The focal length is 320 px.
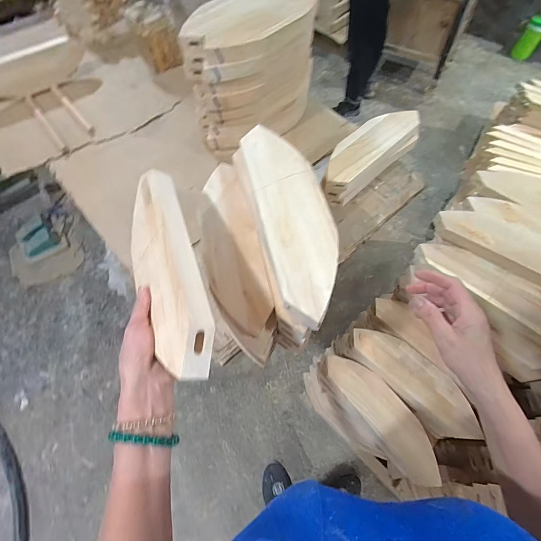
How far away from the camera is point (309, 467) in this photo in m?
1.10

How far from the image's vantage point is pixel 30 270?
1.44 meters

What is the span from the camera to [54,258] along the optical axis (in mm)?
1473

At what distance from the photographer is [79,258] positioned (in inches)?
59.24

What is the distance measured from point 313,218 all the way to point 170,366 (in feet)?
0.85

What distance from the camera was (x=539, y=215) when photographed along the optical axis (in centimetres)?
72.9

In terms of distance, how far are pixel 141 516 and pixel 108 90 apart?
3.550 feet

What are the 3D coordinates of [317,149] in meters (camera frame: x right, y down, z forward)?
(0.125, -0.324, 0.853)

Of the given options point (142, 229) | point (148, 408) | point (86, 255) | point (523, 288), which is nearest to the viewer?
point (148, 408)

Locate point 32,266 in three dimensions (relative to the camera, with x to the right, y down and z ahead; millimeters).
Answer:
(-1077, -19, 1447)

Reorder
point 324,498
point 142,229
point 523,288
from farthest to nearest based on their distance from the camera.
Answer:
point 523,288 > point 142,229 > point 324,498

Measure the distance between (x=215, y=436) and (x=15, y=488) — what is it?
0.66m

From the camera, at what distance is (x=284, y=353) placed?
126.7 centimetres

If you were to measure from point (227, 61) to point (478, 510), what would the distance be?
76.3 cm

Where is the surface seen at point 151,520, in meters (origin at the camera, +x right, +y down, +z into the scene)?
(-0.112, 0.236, 0.301)

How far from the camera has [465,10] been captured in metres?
1.62

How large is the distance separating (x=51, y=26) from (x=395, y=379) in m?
1.69

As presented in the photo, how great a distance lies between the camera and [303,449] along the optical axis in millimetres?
1134

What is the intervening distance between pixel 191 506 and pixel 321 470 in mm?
446

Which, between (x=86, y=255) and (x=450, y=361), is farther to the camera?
(x=86, y=255)

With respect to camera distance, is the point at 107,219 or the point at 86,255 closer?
the point at 107,219

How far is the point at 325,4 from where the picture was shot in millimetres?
1848

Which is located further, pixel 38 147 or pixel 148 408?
pixel 38 147
